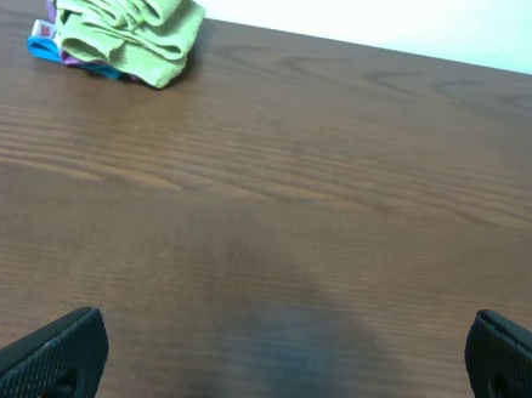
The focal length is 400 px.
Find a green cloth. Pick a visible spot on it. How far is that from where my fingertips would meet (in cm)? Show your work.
Where the fingertips would meet: pixel (279, 329), depth ≈ 9.5 cm
Green cloth: pixel (130, 17), depth ≈ 36.3 cm
Ahead = object depth - fingertip depth = 36.3 - 9.5 = 26.8 cm
Right of the fingertips ≈ -14.1 cm
Down from the fingertips ≈ -19.3 cm
Straight-line distance = √(ahead² + right² + down²) = √(26.8² + (-14.1)² + (-19.3)²) = 35.9 cm
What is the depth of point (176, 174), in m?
0.33
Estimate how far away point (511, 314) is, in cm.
28.5
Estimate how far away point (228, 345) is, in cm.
23.3
